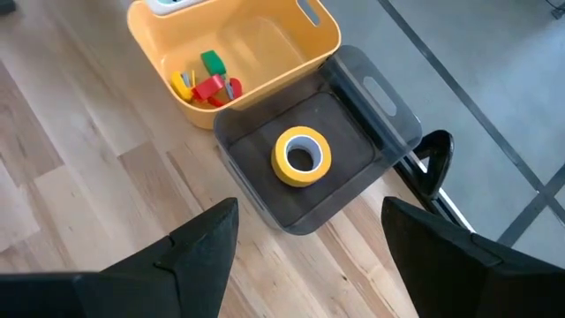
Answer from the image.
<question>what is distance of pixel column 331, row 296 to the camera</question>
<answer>12.4 in</answer>
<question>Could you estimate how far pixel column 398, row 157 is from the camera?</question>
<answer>12.2 in</answer>
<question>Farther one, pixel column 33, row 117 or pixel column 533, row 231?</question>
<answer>Pixel column 533, row 231</answer>
